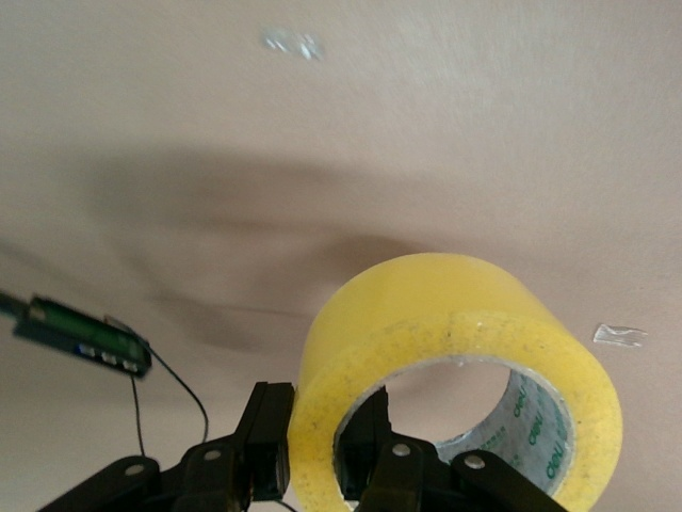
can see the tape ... Yes.
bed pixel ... No bed in view.
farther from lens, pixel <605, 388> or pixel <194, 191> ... Pixel <194, 191>.
